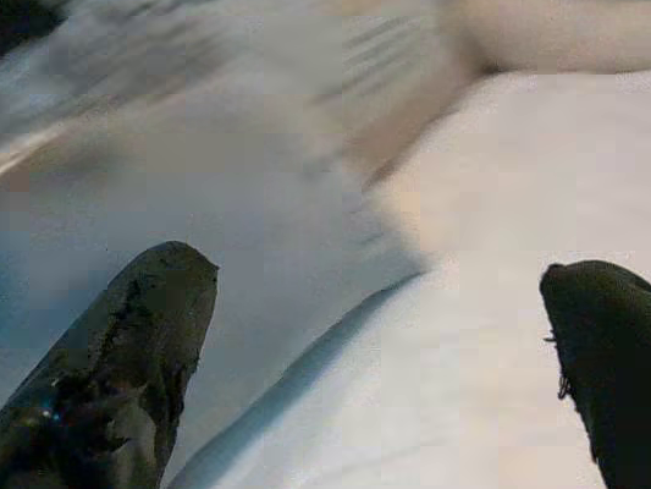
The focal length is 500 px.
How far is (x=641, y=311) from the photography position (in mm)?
72

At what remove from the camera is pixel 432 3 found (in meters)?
0.805

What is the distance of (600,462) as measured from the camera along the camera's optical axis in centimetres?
8.1

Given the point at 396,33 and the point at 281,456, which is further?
the point at 396,33

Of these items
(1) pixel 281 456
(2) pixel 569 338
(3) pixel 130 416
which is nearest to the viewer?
(3) pixel 130 416

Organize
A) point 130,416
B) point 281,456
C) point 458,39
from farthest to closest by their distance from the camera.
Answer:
1. point 458,39
2. point 281,456
3. point 130,416

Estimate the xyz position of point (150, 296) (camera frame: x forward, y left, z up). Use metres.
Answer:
(0.077, 0.027, -0.008)

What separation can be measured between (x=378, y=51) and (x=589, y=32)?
50.2cm

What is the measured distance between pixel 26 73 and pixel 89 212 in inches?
5.69

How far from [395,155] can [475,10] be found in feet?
1.582

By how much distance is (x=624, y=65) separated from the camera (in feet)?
2.836

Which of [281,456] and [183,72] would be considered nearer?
[281,456]

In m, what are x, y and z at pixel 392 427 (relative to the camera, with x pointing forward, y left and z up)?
(0.326, -0.044, -0.118)

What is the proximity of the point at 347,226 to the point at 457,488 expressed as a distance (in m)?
0.184

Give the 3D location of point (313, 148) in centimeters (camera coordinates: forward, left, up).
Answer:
(36.4, 0.9, 7.0)

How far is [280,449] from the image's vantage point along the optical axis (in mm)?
326

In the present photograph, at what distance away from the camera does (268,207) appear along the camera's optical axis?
327 mm

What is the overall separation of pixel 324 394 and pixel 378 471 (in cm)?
7.1

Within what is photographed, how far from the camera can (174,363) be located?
78 millimetres

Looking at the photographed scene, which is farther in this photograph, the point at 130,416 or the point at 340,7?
the point at 340,7

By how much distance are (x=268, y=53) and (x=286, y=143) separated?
17.8 centimetres

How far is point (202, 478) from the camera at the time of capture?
319mm

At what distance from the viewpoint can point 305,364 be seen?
38.6cm
